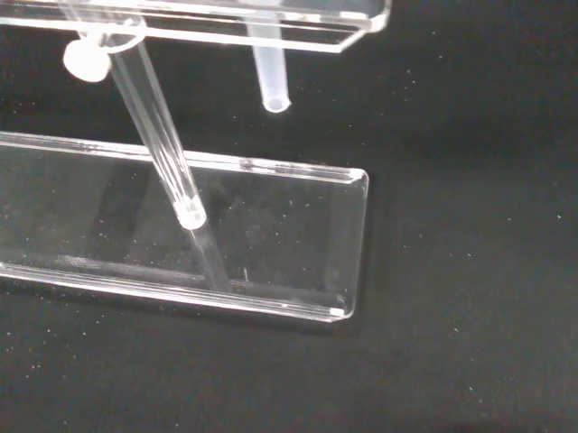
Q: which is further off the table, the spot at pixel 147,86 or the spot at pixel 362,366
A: the spot at pixel 147,86
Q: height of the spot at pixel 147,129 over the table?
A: approximately 9.1 cm
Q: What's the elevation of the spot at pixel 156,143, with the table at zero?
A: approximately 8.1 cm
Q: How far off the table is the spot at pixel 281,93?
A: approximately 12.0 cm
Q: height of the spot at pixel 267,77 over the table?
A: approximately 12.9 cm
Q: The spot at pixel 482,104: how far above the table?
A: approximately 0.0 cm
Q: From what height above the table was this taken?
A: approximately 27.5 cm
